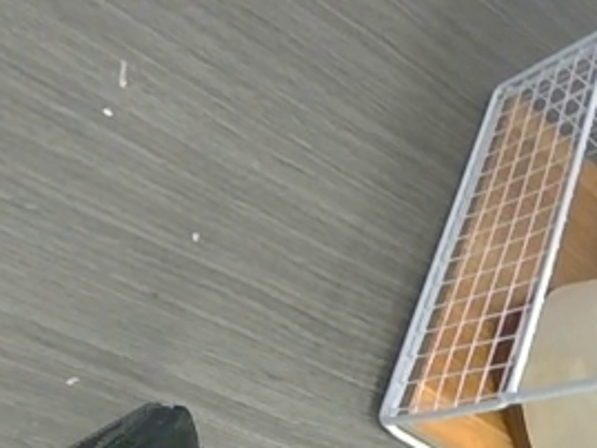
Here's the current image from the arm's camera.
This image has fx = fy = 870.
Operator: Depth reading at the spot at pixel (462, 96)?
Robot: Close to 17.6 inches.
Operator: Looking at this photo, what's the depth of the spot at pixel (562, 344)?
Robot: Roughly 13.7 inches from the viewpoint.
Operator: Find the distance between the spot at pixel (94, 112) and the camera.
Robot: 13.7 inches from the camera.
Operator: Let me know the depth of the spot at pixel (396, 41).
Robot: Around 17.1 inches.
Operator: I want to know how far the spot at pixel (83, 60) is from the camera.
Robot: About 13.8 inches from the camera.
